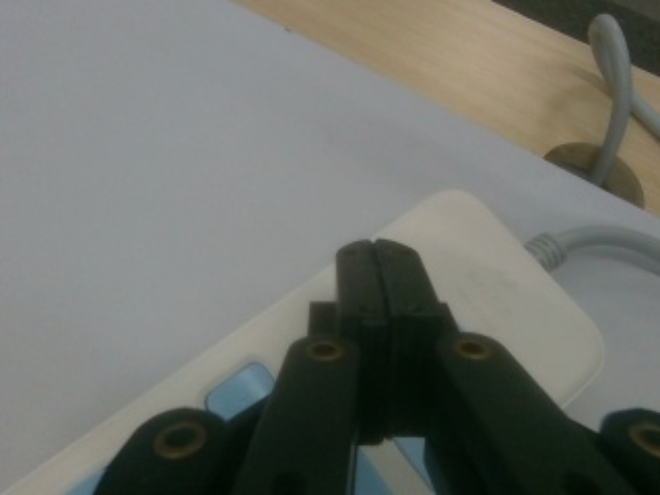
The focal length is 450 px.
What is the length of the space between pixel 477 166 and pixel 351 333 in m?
0.127

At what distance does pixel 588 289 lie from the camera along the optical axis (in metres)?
0.164

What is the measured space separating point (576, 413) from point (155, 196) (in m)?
0.167

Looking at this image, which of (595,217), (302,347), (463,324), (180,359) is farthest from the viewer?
(595,217)

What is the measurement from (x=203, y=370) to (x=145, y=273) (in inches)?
2.19

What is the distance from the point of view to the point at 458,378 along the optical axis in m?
0.066

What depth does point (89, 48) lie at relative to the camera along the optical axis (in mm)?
194

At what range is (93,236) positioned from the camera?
0.534 feet

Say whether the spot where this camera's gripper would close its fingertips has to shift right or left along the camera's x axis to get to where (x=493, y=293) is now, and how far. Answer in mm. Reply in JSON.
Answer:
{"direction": "right", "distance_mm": 39}

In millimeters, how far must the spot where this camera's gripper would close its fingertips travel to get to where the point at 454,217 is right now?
45

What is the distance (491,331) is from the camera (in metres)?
0.127

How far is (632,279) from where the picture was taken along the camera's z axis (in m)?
0.167

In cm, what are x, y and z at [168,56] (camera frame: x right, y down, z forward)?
(-7.0, -8.3, 19.4)

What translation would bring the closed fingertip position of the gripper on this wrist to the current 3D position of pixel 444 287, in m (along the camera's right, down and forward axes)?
(0.024, 0.003, 0.019)

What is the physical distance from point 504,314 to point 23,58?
215mm

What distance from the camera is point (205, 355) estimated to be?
0.121 m

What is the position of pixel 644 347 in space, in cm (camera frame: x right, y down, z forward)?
(11.2, 3.6, 15.7)

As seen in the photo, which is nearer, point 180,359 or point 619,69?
point 180,359

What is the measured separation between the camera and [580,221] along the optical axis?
17.6 cm

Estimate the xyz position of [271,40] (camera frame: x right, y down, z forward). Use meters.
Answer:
(-0.026, -0.093, 0.201)

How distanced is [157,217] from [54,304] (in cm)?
4.5

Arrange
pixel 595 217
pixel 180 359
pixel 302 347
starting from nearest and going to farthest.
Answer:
1. pixel 302 347
2. pixel 180 359
3. pixel 595 217

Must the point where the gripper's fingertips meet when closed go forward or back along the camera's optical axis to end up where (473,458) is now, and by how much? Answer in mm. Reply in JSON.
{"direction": "back", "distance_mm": 54}

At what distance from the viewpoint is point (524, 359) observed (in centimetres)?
12.4

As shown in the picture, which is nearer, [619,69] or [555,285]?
[555,285]

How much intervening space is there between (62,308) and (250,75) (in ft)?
0.388
